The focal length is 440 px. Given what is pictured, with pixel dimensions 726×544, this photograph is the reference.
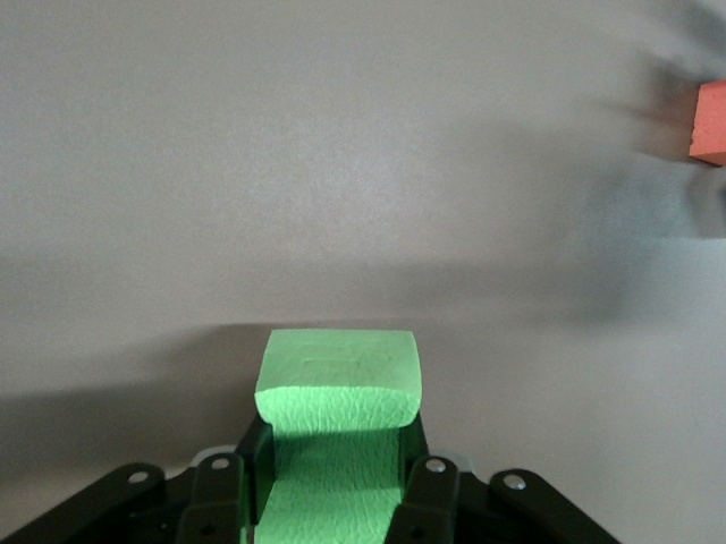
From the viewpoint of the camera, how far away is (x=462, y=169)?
28.0 centimetres

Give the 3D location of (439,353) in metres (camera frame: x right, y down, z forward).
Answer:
(0.048, 0.050, 0.288)

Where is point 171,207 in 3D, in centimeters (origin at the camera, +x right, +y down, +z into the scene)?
(-9.3, -3.3, 21.0)

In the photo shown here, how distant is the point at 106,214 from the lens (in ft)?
0.650

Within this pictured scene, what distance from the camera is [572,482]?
0.363m

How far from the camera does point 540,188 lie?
1.020ft

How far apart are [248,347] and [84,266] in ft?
0.281

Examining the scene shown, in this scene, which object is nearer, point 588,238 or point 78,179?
point 78,179

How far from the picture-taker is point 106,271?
20.1cm

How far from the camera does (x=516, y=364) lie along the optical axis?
0.320m

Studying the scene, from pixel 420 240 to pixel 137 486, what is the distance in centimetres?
20.3

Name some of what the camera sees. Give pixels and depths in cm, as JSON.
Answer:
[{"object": "green block", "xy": [336, 391], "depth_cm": 14.3}]

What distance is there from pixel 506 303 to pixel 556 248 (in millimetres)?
59

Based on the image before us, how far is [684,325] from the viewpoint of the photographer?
409mm

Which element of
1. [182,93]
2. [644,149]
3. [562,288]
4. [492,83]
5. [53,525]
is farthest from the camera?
[644,149]

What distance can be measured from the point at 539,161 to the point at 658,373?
242mm

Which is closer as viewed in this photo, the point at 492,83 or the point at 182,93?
the point at 182,93

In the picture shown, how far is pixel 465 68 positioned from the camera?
27.3 centimetres
